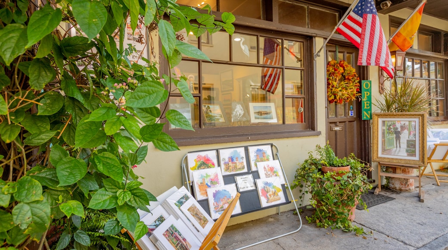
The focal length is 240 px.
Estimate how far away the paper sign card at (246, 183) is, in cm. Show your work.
Endpoints: (236, 184), (254, 181)
Actual size ~ 22.2 cm
Apparent size = sqrt((254 - 236)**2 + (184 - 181)**2) = 18 px
Distance = focal length * actual size / apparent size = 240 * 22.2 / 18 = 296.0 cm
